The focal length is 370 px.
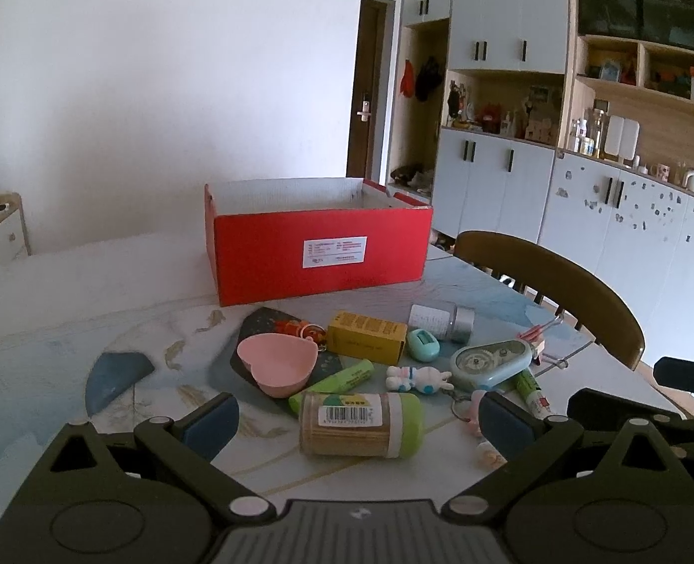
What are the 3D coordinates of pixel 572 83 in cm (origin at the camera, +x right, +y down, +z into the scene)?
(120.8, -111.0, 156.5)

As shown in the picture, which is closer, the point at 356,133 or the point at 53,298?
the point at 53,298

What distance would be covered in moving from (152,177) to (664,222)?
2.139m

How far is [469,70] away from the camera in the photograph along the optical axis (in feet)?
6.997

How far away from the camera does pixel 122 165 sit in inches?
41.40

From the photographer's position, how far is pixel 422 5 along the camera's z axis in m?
2.265

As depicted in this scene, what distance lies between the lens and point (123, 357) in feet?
1.034

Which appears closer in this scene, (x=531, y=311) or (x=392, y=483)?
(x=392, y=483)

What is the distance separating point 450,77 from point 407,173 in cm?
92.4

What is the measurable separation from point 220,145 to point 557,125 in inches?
71.68

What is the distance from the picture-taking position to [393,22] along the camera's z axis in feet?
8.238

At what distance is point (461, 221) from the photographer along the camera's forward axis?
247.5 centimetres

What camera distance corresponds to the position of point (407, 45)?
2625mm

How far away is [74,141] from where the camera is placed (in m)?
0.926

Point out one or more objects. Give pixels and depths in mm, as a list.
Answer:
- toothpick jar (360,424): 224 mm

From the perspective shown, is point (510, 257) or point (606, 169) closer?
point (510, 257)

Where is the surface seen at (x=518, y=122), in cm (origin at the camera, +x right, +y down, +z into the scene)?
(114.7, -109.9, 218.8)

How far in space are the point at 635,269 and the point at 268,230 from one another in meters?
1.833
